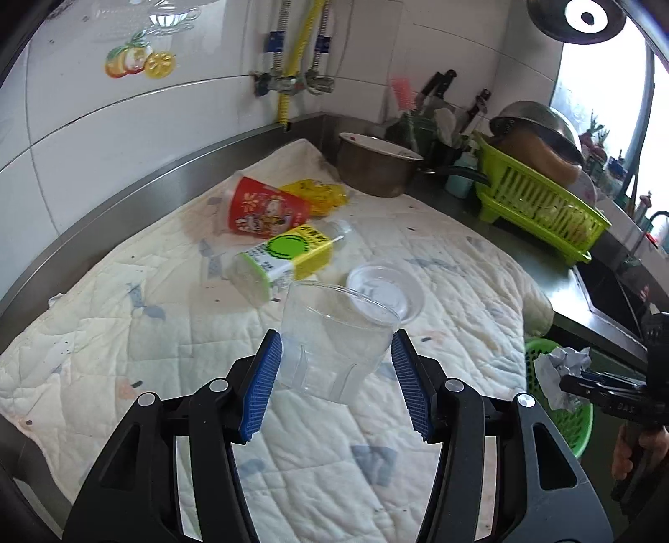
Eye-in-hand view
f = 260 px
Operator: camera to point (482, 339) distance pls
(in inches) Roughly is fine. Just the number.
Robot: 11
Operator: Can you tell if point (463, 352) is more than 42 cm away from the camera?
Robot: no
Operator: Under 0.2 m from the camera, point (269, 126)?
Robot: no
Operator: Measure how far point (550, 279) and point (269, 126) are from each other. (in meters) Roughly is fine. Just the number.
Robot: 0.67
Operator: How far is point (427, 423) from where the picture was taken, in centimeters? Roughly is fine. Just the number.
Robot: 6
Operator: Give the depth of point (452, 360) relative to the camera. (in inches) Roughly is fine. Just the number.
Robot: 10
